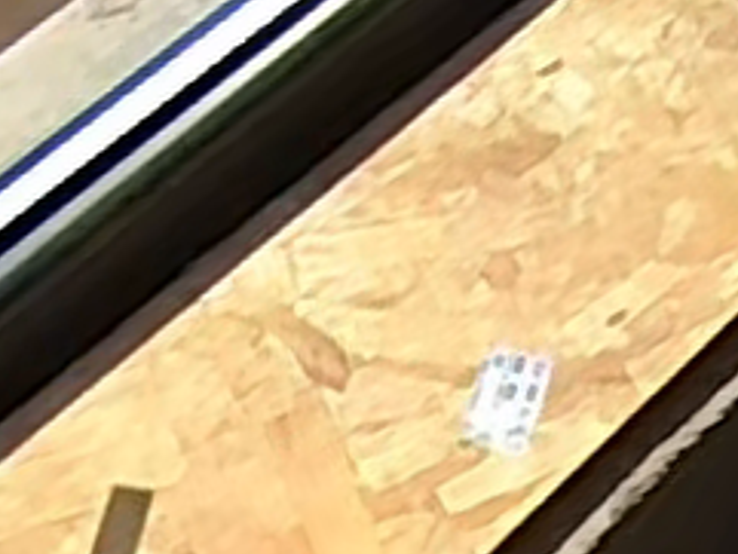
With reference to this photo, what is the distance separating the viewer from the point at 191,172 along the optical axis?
33.06 inches

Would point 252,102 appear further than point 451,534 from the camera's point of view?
Yes

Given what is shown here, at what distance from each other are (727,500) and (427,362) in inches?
35.83

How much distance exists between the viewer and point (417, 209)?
86.7 cm

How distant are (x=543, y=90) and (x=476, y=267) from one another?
0.104 meters

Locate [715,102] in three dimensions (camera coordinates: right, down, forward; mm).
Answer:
(161, -81, 898)

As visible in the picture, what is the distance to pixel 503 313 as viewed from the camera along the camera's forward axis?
2.756 feet

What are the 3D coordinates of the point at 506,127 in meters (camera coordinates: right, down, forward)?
(0.064, -0.069, 0.888)

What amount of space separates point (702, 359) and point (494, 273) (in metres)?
0.098

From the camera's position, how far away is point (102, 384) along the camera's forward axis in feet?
2.695

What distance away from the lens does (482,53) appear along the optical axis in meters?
0.927

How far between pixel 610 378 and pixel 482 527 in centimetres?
9.0

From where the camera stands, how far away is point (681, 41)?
91.7 centimetres

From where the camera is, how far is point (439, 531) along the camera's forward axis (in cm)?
77.8

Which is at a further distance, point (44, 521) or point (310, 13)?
point (310, 13)

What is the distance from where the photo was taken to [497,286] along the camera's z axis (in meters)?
0.848

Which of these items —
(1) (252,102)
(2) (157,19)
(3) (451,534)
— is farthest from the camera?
(2) (157,19)

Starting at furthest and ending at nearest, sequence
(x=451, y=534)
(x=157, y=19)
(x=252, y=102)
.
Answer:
(x=157, y=19)
(x=252, y=102)
(x=451, y=534)

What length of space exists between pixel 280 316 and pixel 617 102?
194 mm

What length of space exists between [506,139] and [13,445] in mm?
264

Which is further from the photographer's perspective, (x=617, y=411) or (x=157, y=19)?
(x=157, y=19)

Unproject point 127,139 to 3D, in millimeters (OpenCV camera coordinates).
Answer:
(-107, -61, 844)

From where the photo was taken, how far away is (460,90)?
0.904 meters
